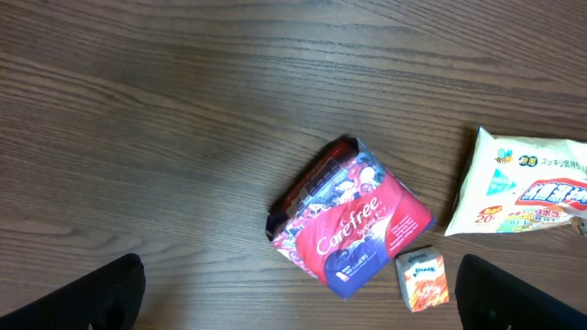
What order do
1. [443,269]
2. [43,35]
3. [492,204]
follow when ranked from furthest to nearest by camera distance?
[443,269] > [492,204] > [43,35]

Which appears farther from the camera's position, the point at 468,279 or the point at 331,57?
the point at 331,57

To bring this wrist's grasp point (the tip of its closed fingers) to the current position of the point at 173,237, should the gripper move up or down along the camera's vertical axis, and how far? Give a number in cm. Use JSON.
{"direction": "down", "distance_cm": 4.6}

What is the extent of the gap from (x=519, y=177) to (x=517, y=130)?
0.057 m

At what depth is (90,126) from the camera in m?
0.278

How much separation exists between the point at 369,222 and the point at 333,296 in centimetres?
16.3

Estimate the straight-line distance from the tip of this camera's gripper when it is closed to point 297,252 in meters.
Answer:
0.193

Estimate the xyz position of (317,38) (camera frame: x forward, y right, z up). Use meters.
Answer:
(0.277, 0.022, 0.118)

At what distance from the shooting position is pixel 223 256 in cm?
34.3

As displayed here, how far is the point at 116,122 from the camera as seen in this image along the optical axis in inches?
11.00

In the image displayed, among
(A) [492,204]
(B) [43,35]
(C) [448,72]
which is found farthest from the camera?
(A) [492,204]

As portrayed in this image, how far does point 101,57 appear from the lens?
260 mm

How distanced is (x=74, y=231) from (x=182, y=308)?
0.492 feet

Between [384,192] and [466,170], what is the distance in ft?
0.434

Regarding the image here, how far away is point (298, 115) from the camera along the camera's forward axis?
0.299 m

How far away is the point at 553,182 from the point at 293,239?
29.4 centimetres

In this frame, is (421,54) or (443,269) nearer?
(421,54)

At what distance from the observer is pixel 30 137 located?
275 mm

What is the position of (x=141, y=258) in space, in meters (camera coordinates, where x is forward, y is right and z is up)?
(0.331, -0.171, -0.103)

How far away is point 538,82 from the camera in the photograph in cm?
31.9

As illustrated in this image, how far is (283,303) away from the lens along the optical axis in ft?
1.241

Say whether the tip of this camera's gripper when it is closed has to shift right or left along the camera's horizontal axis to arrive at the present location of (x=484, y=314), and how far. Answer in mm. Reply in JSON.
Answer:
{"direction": "right", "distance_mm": 52}

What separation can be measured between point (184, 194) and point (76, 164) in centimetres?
10.5

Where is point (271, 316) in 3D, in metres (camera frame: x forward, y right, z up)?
(0.383, -0.030, -0.195)

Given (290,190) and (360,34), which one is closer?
(360,34)

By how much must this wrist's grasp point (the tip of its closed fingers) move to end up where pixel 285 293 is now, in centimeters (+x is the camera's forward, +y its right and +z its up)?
(27.8, -1.0, -12.7)

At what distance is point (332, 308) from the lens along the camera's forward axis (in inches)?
15.38
